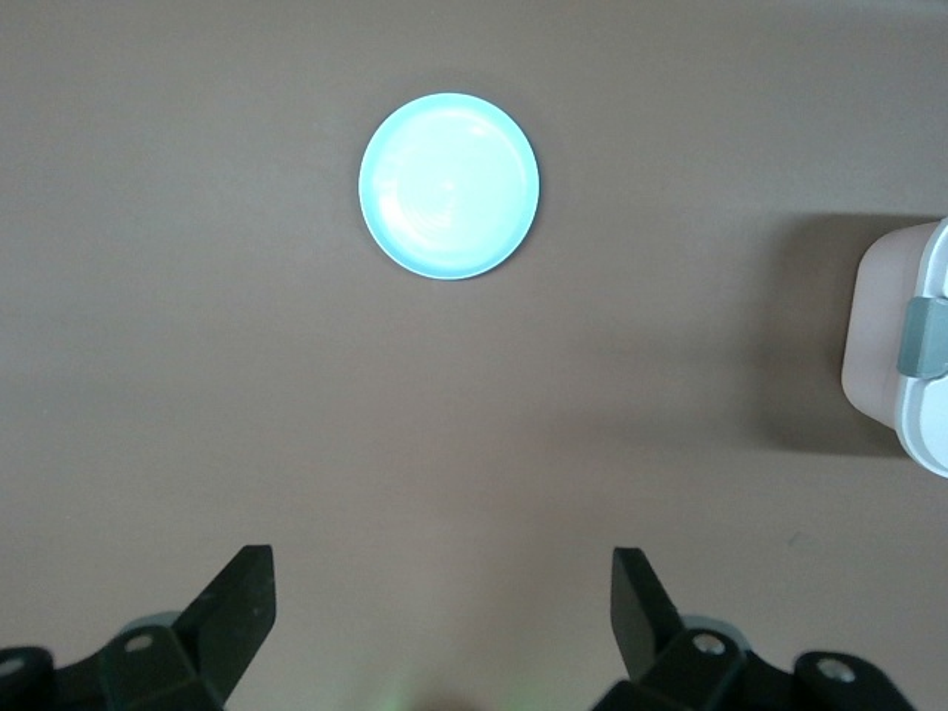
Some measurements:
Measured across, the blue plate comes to 19 cm.
